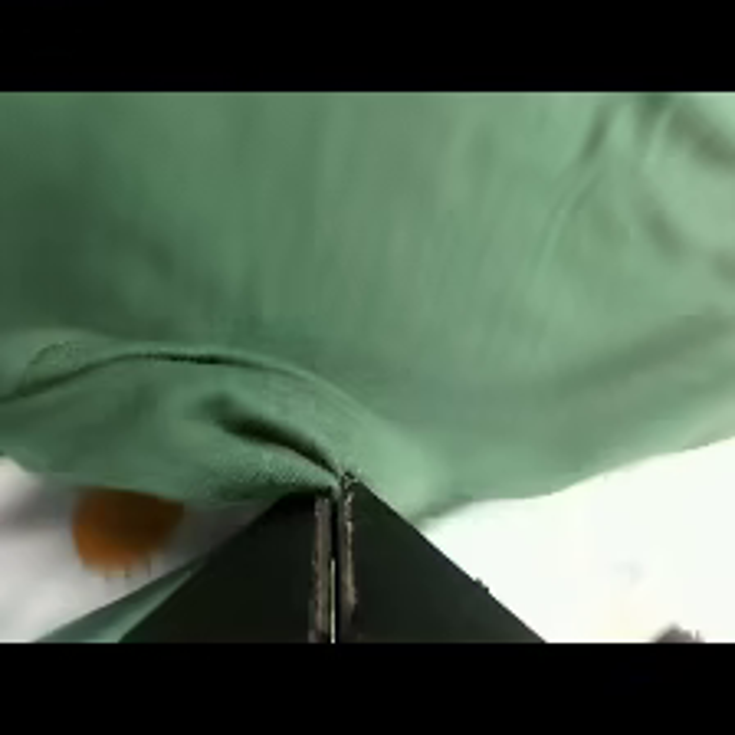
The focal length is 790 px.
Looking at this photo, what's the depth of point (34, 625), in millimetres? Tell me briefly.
240 mm, roughly.
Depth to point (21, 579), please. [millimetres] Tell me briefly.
Roughly 233 mm from the viewpoint.
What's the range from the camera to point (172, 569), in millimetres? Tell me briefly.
Looks like 271 mm.
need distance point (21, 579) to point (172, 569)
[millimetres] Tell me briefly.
About 53 mm apart.
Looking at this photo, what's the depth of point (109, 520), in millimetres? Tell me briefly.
Approximately 248 mm.
